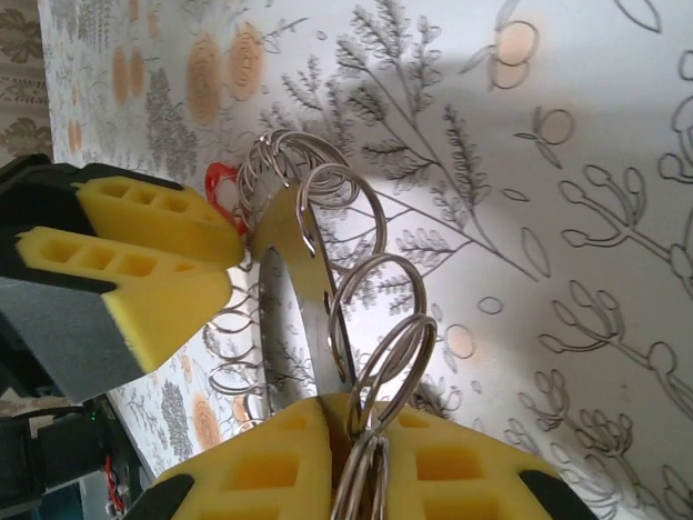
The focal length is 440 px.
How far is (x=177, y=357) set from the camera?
0.933ft

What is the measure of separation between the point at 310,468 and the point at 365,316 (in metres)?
0.074

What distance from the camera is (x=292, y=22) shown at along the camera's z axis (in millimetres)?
148

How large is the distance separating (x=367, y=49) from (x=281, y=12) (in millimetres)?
50

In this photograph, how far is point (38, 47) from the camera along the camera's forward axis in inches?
24.19

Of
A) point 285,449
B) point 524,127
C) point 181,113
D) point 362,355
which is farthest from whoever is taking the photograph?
point 181,113

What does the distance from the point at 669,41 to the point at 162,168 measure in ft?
0.837

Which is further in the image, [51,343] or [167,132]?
[167,132]

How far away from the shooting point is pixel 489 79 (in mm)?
96

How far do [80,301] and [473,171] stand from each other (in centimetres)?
11.4

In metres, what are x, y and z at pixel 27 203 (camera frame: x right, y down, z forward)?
(-0.119, -0.021, 0.160)

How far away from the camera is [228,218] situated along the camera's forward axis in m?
0.198

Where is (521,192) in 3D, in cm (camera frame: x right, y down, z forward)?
(3.8, -1.5, 9.3)

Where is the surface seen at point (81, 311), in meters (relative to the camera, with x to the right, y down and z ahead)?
(-0.078, 0.015, 0.127)

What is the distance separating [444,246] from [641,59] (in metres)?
0.055

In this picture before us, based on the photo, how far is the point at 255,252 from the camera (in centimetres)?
18.2

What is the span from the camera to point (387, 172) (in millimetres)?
123

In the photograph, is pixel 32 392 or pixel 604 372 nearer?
pixel 604 372

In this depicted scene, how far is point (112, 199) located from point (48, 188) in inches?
0.90

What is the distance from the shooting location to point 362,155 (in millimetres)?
130

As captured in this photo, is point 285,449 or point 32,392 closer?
point 285,449

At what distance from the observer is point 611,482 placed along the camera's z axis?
8.6 centimetres

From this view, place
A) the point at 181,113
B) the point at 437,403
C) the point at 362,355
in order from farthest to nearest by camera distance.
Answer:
the point at 181,113
the point at 362,355
the point at 437,403
